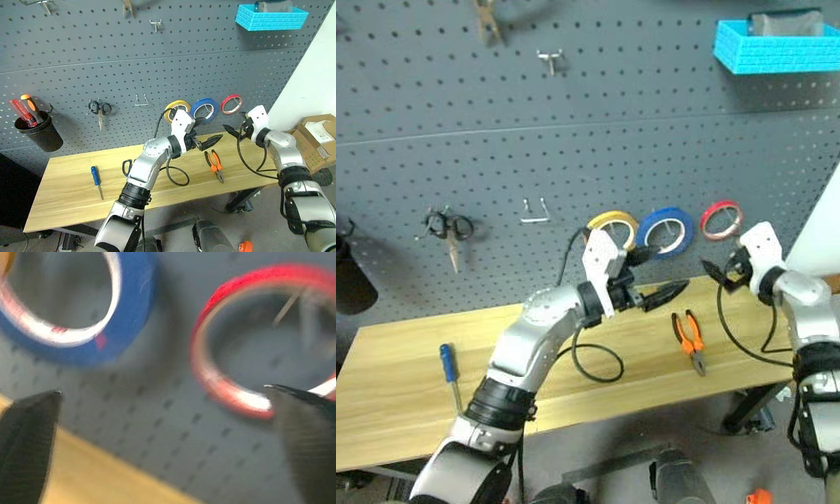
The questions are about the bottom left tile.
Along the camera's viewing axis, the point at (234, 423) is 9 inches out.
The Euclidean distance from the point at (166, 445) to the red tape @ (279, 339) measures 5 inches.
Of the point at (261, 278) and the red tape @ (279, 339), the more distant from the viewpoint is the red tape @ (279, 339).
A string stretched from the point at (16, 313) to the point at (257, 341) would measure 6 inches.
